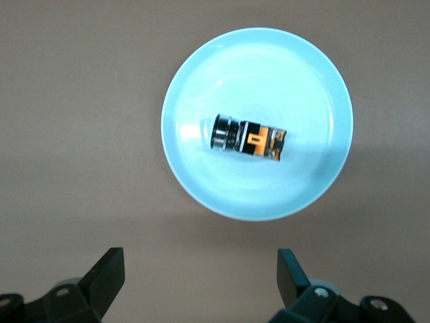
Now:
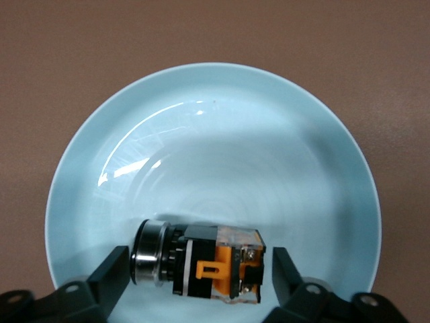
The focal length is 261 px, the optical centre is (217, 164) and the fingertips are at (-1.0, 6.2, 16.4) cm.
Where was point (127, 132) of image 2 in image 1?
[206, 70]
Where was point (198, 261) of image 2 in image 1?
[249, 134]
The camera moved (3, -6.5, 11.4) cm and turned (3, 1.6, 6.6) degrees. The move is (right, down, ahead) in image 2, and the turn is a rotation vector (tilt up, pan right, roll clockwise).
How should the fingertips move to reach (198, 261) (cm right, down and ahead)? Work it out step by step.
In image 1: (249, 134)
Lens distortion: small
With the camera's turn undone = (249, 134) rotated by (-3, -1.6, -6.6) degrees = (239, 145)
Disparity in y = 145 − 261 = -116 px
Pixels from centre = 145 − 164 = -19 px
Depth = (focal length × move down − pixels from centre × move ahead) ÷ disparity = (261 × (-6.5) − (-19) × 11.4) ÷ (-116) = (-1696.5 − (-216.6)) ÷ (-116) = -1479.9 ÷ (-116) = 12.8 cm
Right of the camera = (x − centre x) × depth ÷ focal length = (198 − 217) × 12.8 ÷ 261 = -0.9 cm
Down from the camera = (y − centre y) × depth ÷ focal length = (261 − 164) × 12.8 ÷ 261 = 4.8 cm
Offset = (right, down, depth) − fingertips = (-0.9, 4.8, 12.8) − (-1.0, 6.2, 16.4) = (0.1, -1.4, -3.6) cm
Is that point where the fingertips would close? maybe
